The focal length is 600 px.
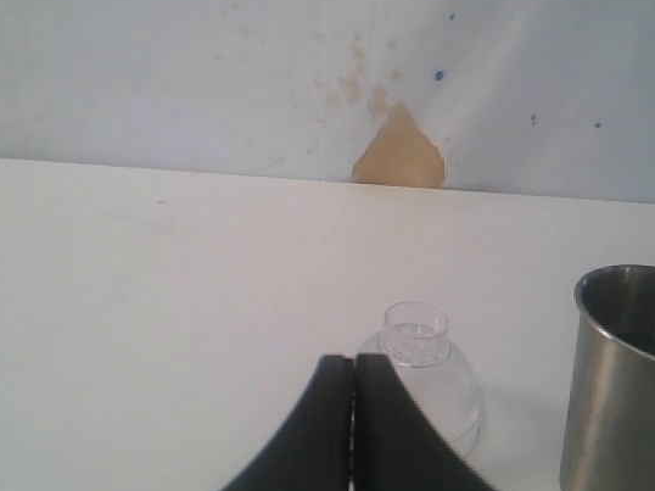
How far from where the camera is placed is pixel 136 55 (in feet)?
2.244

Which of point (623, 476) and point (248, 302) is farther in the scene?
point (248, 302)

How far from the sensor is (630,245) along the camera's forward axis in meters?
0.618

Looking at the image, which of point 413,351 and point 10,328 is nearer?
point 413,351

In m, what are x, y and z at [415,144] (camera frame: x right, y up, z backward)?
(0.105, 0.121, -0.709)

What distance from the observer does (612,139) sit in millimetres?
689

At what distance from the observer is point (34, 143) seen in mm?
747

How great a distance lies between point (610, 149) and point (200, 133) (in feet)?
1.593

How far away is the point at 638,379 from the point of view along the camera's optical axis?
0.258m

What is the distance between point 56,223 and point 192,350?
0.264 metres

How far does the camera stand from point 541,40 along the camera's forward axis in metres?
0.642

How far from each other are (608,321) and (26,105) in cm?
68.2

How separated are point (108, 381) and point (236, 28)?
16.42 inches

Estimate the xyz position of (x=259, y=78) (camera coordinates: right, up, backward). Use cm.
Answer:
(-7.7, 19.1, -68.5)

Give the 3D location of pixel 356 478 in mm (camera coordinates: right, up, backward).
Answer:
(5, -40, -104)

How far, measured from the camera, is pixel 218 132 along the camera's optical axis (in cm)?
72.1

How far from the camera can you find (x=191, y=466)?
0.349m

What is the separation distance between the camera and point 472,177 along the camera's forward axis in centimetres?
72.5

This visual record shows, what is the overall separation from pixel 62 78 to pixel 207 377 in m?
0.462

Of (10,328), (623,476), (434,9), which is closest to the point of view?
(623,476)

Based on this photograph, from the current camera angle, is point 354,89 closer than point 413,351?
No

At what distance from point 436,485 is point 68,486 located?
1.045 feet

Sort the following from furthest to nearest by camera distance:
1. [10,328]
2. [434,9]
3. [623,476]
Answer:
[434,9] > [10,328] > [623,476]
